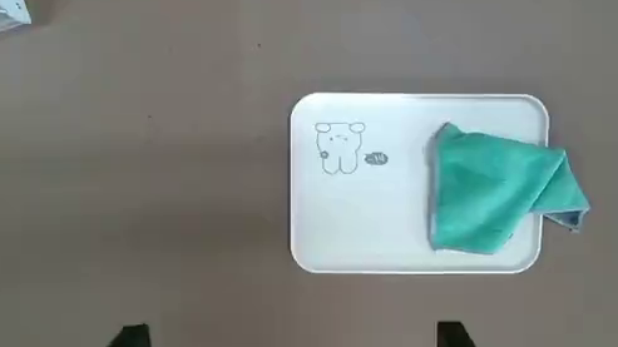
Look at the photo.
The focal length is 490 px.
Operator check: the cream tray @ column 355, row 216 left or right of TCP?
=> Right, that's it.
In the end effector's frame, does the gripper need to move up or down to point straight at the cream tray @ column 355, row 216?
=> The gripper should go down.
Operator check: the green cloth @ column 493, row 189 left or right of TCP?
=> Right, that's it.
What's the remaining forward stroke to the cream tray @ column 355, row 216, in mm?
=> Approx. 436 mm.
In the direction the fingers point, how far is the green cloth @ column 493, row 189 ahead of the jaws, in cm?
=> Still 40.0 cm.
